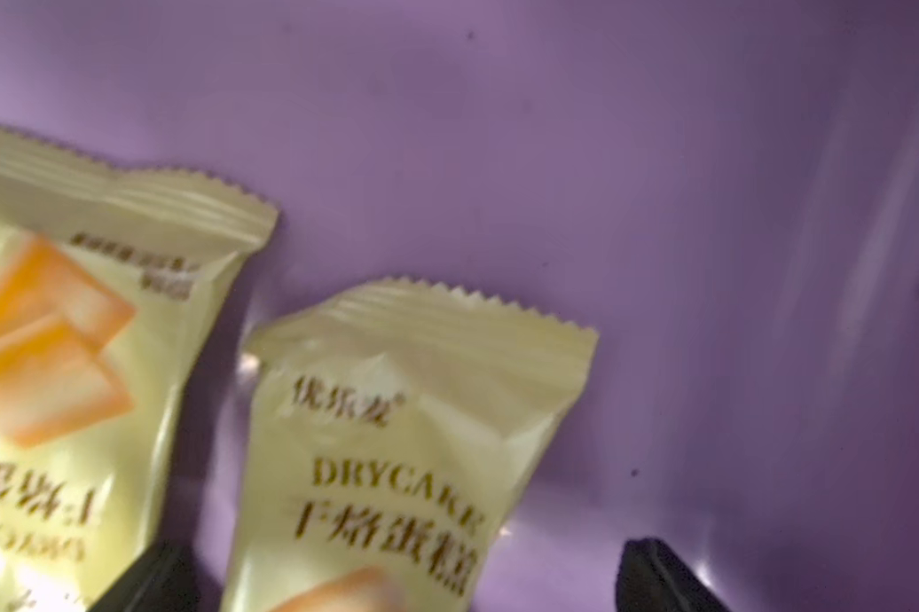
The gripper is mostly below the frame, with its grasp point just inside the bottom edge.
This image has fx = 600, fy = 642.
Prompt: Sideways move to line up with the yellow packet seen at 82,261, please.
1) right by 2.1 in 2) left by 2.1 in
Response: 2

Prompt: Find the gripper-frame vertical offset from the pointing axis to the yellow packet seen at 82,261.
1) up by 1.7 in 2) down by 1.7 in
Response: 1

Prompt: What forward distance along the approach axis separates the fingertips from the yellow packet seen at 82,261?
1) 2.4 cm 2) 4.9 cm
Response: 1

